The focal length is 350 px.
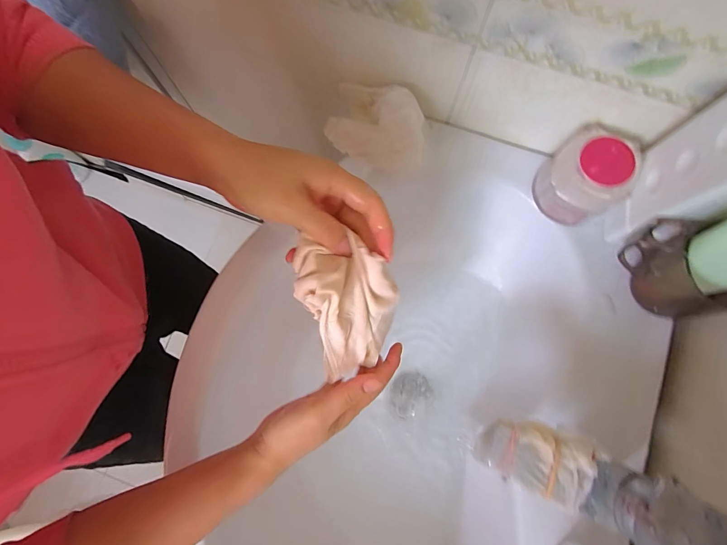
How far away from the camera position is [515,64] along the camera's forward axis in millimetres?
311

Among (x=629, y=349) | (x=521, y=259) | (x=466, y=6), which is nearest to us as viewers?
(x=466, y=6)

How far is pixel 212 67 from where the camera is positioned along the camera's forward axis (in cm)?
46.0

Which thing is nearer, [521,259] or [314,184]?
[314,184]

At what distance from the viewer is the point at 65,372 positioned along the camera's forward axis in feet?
0.72

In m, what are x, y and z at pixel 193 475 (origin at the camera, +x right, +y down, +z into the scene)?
(-0.138, 0.164, 0.285)

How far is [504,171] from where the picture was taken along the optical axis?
1.345ft

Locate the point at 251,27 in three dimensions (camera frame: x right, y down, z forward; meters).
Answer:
(-0.122, -0.267, 0.384)

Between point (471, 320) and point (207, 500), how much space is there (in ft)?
1.20

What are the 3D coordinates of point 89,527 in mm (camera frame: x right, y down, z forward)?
(-201, 187, 258)

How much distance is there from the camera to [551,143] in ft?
1.26

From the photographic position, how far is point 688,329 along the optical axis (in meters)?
0.33

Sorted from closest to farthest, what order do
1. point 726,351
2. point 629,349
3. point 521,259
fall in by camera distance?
point 726,351 < point 629,349 < point 521,259

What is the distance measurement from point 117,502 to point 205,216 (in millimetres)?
1077

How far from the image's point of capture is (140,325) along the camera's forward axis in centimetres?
33.0

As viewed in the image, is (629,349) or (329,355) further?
(629,349)

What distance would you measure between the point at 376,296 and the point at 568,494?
199 millimetres

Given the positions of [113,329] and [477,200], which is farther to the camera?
[477,200]

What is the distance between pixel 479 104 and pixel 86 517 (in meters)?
0.50

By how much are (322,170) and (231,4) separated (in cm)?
25.8

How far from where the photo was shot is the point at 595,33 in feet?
0.87

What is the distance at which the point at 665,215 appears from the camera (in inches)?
11.60

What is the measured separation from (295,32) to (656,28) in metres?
0.31
